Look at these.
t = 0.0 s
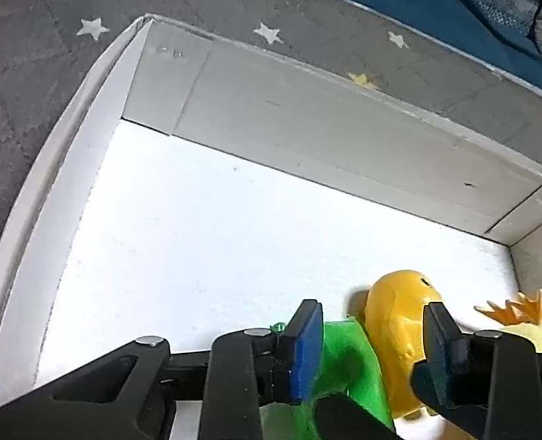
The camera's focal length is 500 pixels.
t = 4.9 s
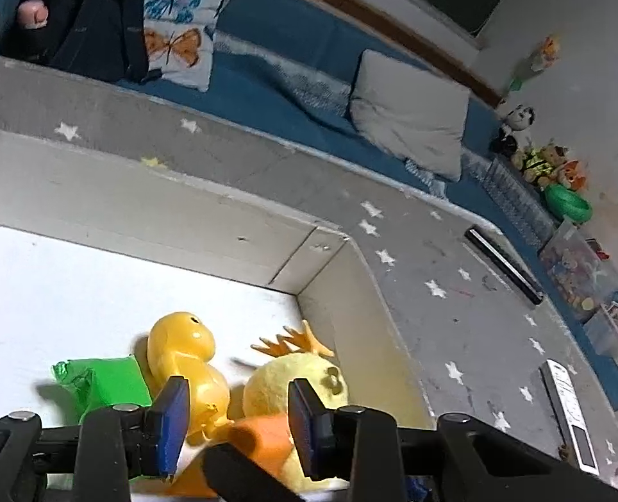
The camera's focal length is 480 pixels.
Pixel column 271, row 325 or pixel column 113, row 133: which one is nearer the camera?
Pixel column 271, row 325.
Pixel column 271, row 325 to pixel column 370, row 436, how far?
0.249 m.
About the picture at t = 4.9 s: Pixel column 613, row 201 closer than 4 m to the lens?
Yes.
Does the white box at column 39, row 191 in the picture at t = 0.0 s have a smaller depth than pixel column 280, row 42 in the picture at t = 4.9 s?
Yes.
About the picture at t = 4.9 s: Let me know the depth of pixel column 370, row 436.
0.094 m.
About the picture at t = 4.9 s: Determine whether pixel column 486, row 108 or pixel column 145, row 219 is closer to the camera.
Pixel column 145, row 219.
